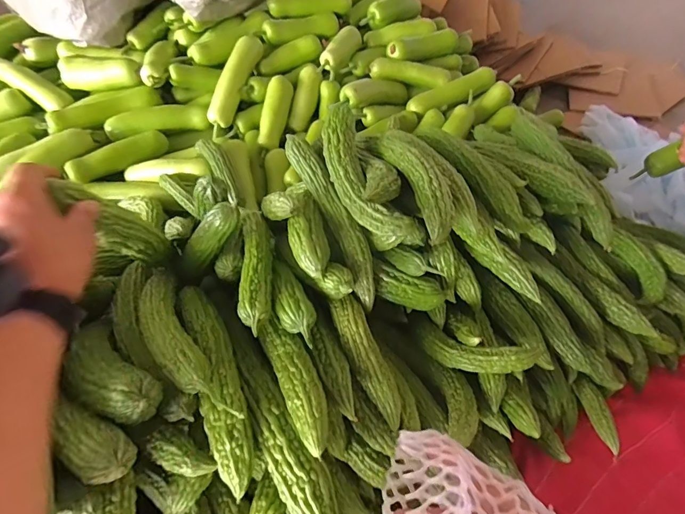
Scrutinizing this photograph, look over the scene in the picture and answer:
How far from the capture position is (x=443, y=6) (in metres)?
1.59

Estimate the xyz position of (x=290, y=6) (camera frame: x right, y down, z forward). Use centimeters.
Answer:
(-14.1, -70.4, 120.5)

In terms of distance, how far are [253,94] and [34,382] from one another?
0.94m

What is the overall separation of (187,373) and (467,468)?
31.5 centimetres

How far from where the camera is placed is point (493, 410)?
593 millimetres

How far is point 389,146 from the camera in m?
0.62

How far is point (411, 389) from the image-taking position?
2.000 feet

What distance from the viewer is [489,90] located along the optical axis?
3.371ft

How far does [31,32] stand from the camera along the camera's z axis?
1.26 m

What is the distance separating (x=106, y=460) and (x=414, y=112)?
939 mm

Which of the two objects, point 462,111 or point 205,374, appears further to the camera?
point 462,111

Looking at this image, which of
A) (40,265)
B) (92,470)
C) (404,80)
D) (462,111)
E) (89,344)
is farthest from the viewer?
(404,80)

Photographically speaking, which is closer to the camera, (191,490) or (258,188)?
(191,490)

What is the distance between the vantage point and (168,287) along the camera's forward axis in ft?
1.96

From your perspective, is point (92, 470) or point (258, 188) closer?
point (92, 470)

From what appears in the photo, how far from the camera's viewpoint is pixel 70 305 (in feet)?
1.05

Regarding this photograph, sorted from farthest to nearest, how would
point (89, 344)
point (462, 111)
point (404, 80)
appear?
point (404, 80) > point (462, 111) > point (89, 344)

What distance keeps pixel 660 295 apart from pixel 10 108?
1519 millimetres

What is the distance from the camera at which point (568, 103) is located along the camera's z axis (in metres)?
1.46

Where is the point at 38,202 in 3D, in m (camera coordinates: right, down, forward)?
(-0.220, -0.040, 0.334)

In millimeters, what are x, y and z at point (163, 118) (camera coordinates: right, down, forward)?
(-429, -337, 1076)

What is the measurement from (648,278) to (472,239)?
0.38 metres

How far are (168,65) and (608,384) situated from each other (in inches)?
46.39
